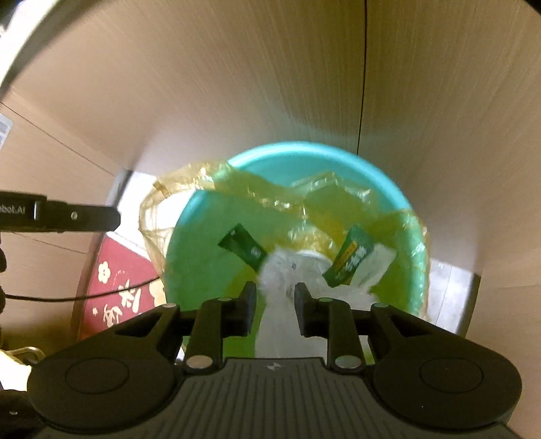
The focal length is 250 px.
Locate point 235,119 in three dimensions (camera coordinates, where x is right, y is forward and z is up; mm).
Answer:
(-57, 345, 159)

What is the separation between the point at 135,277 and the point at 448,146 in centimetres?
109.1

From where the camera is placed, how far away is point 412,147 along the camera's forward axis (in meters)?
0.25

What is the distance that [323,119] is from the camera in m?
0.28

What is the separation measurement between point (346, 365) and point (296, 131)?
0.32 m

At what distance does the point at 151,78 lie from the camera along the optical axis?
281mm

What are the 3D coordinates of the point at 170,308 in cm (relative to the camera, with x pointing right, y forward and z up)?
(-3.9, 8.7, -3.1)

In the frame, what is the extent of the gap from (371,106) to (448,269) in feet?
2.07

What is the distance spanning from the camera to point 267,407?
42 mm

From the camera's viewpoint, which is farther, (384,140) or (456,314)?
(456,314)

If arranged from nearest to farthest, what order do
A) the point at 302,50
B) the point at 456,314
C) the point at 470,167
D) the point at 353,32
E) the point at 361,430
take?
the point at 361,430, the point at 353,32, the point at 302,50, the point at 470,167, the point at 456,314

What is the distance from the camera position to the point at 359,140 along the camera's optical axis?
11.40 inches

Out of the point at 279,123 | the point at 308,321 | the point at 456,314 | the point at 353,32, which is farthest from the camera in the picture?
the point at 456,314

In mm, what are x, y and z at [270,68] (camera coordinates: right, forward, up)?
(-4, 219, 161)

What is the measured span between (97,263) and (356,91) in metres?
1.26

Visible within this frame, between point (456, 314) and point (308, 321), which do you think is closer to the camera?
point (308, 321)

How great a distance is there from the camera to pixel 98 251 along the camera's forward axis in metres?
1.01

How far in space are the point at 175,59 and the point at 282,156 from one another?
188mm

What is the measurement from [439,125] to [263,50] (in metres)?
0.18

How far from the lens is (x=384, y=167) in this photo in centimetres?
32.2

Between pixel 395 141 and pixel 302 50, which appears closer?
pixel 302 50

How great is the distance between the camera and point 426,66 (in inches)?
5.33

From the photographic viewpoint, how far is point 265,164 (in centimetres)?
33.9
